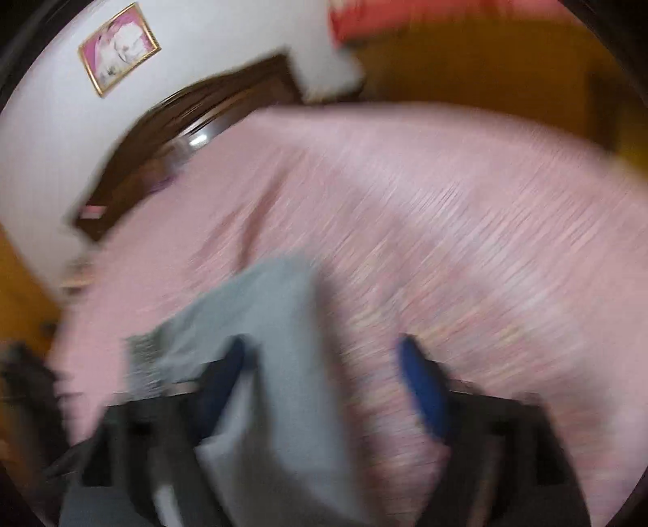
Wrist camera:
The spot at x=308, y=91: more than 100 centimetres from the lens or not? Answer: yes
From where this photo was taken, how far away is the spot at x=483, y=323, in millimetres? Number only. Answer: 111
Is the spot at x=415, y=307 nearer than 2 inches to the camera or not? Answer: no
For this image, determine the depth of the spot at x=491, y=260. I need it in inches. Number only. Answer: 5.2
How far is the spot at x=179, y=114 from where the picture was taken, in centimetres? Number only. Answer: 136.2
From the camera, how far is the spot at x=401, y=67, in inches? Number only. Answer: 38.4
